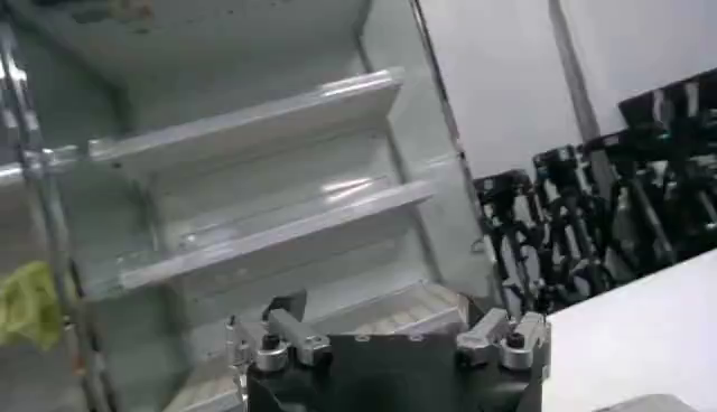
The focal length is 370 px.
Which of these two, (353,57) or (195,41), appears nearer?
(195,41)

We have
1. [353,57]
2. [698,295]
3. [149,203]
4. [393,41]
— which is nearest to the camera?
[698,295]

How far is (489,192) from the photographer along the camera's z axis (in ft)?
4.183

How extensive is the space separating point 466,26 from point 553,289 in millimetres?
1244

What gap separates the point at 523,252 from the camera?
121.5 centimetres

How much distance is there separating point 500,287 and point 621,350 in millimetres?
451

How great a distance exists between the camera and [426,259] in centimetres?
142.3

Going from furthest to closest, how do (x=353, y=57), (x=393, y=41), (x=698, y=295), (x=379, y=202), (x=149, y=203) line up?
(x=353, y=57) → (x=149, y=203) → (x=393, y=41) → (x=379, y=202) → (x=698, y=295)

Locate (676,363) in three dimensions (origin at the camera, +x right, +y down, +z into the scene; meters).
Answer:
(0.384, 0.185, 0.446)

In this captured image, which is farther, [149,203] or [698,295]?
[149,203]

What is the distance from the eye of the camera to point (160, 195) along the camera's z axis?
1.301 m

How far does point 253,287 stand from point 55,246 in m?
0.628

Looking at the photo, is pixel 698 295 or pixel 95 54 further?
pixel 95 54

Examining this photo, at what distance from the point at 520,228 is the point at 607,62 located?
1.285 metres

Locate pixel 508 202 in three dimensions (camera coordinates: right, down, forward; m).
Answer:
(0.495, -0.029, 1.229)

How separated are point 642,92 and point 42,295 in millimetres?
2598

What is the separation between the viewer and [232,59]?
1.376m

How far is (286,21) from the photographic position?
125.7 cm

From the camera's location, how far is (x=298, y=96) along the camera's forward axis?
106.0 cm

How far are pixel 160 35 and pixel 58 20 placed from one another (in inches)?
9.89

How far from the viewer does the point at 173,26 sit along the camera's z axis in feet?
3.677

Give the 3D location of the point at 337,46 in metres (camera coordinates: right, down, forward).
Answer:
(-0.086, -0.653, 1.465)

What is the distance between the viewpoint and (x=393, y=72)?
3.598 ft
